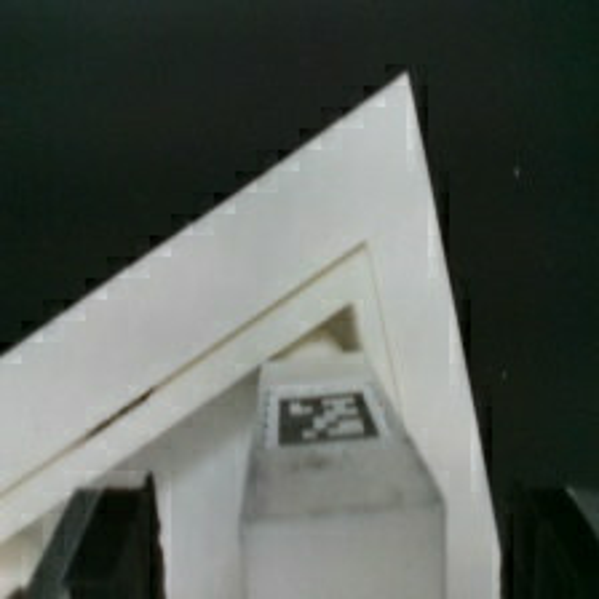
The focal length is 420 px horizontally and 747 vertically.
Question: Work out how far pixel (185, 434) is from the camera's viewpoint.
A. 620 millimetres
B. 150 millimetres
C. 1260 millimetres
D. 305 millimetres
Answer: B. 150 millimetres

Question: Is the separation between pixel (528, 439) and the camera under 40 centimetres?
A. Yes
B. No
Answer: A. Yes

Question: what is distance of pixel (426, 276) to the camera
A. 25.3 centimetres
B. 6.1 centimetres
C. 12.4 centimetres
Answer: C. 12.4 centimetres

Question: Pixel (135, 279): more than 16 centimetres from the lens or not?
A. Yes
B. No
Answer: B. No

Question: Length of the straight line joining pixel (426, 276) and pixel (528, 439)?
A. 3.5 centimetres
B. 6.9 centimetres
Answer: B. 6.9 centimetres

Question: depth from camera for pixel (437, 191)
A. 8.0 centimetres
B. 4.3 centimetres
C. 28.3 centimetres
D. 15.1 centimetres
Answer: D. 15.1 centimetres

